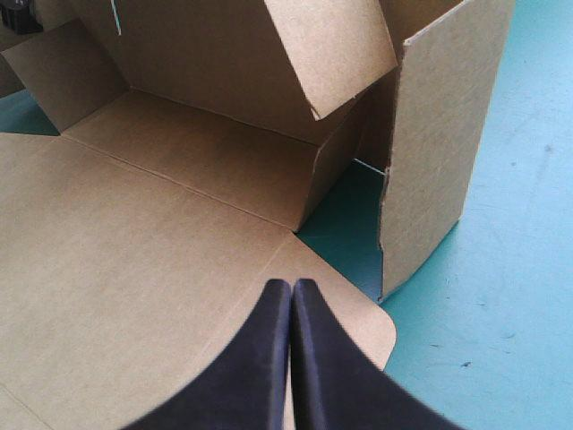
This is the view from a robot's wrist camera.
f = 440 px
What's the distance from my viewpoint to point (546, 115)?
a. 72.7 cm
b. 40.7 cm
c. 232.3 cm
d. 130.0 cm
b
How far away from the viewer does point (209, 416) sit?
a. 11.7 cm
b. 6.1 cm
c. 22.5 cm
b
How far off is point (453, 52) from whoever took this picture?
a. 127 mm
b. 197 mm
b
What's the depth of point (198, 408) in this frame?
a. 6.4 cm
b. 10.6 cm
a
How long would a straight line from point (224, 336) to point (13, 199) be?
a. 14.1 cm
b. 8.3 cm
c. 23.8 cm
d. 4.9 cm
c
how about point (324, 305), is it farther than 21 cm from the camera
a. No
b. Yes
a
